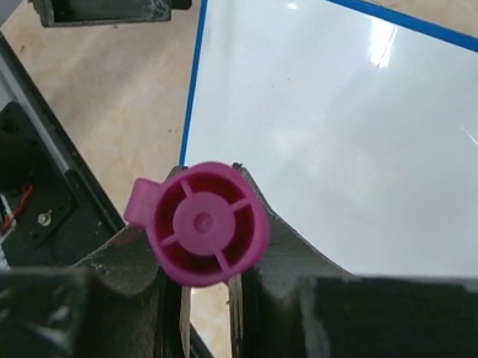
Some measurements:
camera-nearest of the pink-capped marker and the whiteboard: the pink-capped marker
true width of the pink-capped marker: 1.7 cm
